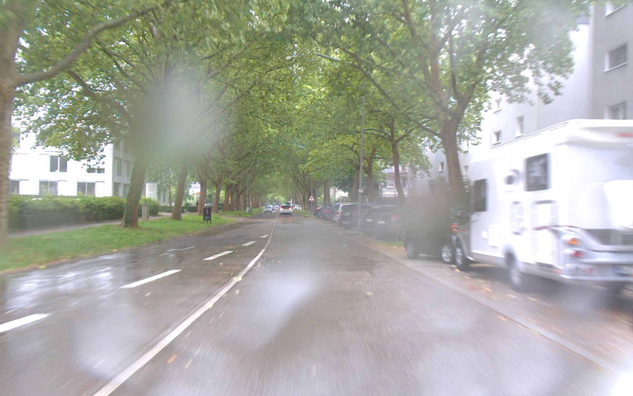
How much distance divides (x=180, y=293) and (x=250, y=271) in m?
3.80

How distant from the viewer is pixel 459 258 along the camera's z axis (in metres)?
14.4

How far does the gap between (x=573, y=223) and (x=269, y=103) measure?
148 feet

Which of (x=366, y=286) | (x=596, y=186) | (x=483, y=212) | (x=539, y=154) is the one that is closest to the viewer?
(x=596, y=186)

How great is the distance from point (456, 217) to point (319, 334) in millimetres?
7834

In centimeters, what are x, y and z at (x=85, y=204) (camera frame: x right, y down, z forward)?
(-1569, 43, 4011)

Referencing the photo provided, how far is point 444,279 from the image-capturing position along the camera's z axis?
12527 mm

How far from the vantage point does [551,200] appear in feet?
29.4

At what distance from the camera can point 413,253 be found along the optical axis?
17.4m

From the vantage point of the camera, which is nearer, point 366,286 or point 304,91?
point 366,286

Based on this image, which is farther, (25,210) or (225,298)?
(25,210)

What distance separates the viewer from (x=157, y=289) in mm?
11135

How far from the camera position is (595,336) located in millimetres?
6991

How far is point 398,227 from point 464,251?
8781 millimetres

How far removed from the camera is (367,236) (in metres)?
30.2

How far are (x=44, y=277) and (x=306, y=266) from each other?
7.26 metres

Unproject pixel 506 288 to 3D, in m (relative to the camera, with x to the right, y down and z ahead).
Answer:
(3.54, 1.61, 10.79)

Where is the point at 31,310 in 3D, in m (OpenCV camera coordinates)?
(-4.38, 1.66, 9.12)

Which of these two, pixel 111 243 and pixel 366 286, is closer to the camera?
pixel 366 286

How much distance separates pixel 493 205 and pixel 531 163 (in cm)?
199

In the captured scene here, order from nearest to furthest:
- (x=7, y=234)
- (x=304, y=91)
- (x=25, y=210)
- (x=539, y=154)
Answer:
(x=539, y=154) → (x=7, y=234) → (x=25, y=210) → (x=304, y=91)

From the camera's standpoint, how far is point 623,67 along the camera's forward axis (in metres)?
28.6

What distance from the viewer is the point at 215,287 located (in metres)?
11.4
